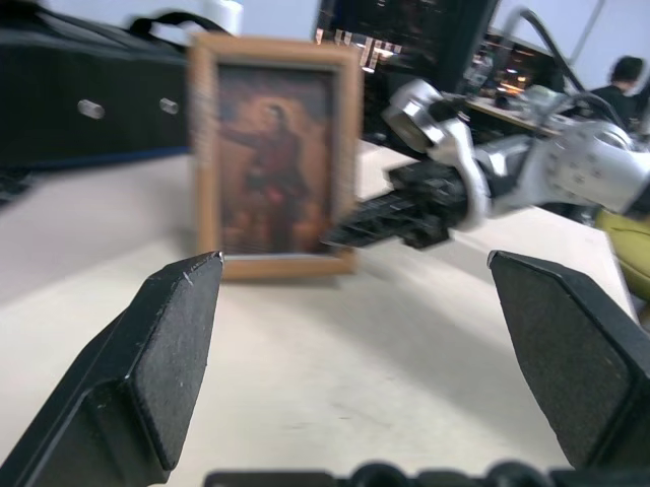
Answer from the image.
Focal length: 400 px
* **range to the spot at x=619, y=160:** 28.9 cm.
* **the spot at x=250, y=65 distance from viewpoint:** 27.7 cm.
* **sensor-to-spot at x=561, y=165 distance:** 30.9 cm.
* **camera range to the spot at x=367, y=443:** 21.1 cm.
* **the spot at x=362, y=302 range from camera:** 31.1 cm.
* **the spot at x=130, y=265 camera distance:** 28.8 cm.
